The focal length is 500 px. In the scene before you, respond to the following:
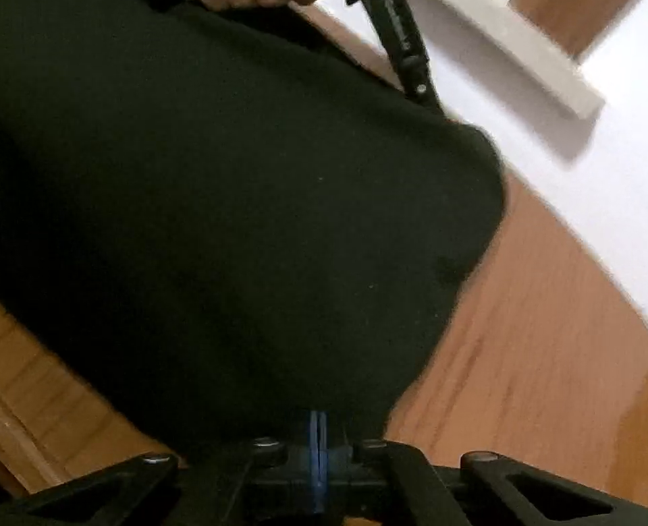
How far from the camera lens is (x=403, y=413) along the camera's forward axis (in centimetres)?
22.0

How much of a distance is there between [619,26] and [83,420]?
435 millimetres

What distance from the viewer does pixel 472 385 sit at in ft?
0.827

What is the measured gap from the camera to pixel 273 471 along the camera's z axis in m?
0.097

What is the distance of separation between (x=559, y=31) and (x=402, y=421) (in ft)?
1.061

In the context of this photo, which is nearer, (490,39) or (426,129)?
(426,129)

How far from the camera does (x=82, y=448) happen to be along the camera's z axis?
0.146 m

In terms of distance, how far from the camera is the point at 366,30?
0.437 metres

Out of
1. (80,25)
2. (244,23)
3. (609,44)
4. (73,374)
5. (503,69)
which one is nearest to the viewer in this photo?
(73,374)

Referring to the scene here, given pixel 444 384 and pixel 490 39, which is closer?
pixel 444 384

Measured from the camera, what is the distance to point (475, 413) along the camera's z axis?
24.1 centimetres

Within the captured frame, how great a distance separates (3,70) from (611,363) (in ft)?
1.451

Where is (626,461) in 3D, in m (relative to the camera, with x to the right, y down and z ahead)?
(0.211, 0.133, 0.285)

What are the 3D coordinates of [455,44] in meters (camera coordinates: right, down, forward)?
(0.114, -0.193, 0.404)

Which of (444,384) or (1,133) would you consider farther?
(444,384)

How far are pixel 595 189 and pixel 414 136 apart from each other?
0.705ft

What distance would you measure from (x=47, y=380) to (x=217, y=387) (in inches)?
2.41

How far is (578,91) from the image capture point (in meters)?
0.339

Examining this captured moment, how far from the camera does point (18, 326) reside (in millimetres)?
158

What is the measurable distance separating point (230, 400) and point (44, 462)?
69 millimetres

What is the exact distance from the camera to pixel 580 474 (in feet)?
0.837

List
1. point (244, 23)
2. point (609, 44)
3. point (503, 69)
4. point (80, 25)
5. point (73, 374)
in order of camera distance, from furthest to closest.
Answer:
point (503, 69) > point (609, 44) > point (244, 23) > point (80, 25) > point (73, 374)

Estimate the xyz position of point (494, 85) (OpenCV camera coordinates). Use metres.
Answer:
(0.147, -0.156, 0.405)
